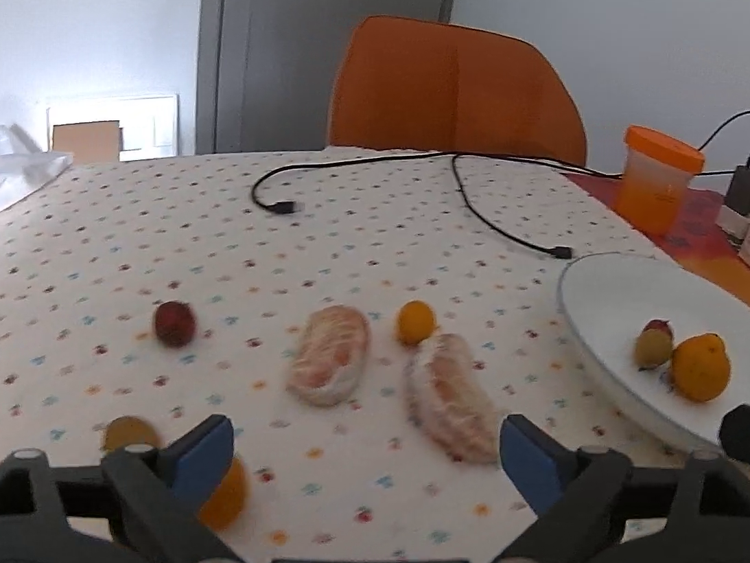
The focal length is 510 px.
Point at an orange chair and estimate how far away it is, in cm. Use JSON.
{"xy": [455, 97], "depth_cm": 81.8}
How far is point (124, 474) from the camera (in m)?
0.082
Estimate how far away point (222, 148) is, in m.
1.677
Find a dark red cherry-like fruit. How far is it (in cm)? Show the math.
Position in the image: (175, 323)
Edges: (174, 301), (174, 349)
Size in the image = 349 - 301 = 48 px
Physical size ≈ 2.6 cm
Depth = focal length × physical size / size in the image = 510 × 2.6 / 48 = 27.6 cm
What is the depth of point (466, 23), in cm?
157.4
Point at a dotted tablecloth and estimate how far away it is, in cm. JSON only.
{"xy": [33, 269], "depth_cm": 30.7}
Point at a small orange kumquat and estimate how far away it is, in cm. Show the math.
Position in the image: (417, 323)
Edges: (396, 338), (432, 308)
Size in the image = √((432 - 396)² + (338 - 308)²) = 47 px
Physical size ≈ 2.7 cm
Depth = focal length × physical size / size in the image = 510 × 2.7 / 47 = 29.3 cm
